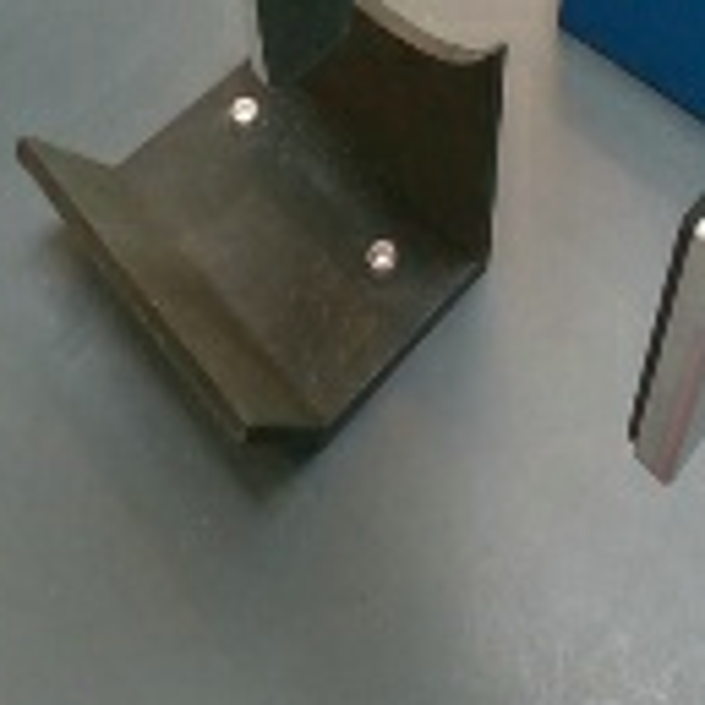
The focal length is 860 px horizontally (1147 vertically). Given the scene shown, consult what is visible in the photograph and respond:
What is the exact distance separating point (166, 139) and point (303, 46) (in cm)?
18.5

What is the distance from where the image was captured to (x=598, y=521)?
0.256 metres

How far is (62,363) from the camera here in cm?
29.6

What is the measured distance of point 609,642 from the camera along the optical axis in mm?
239

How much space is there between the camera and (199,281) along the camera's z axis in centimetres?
29.4

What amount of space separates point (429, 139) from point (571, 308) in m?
0.066

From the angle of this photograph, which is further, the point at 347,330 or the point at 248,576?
the point at 347,330

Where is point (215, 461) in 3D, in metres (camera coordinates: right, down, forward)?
(-0.043, 0.026, 0.275)

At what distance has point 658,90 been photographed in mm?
335

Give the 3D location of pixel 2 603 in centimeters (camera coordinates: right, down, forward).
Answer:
(-10.2, 5.6, 25.9)

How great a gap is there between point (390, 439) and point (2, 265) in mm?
151

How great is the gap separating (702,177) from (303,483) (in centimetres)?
17.4

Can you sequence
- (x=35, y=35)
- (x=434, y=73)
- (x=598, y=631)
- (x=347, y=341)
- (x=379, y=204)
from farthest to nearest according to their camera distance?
(x=35, y=35) → (x=379, y=204) → (x=347, y=341) → (x=434, y=73) → (x=598, y=631)

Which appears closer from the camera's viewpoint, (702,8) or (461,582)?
(461,582)

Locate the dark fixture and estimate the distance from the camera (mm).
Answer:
(275, 221), 308 mm

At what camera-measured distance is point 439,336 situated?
291 millimetres

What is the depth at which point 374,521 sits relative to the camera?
0.262 meters

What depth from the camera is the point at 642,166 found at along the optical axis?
31.8 cm
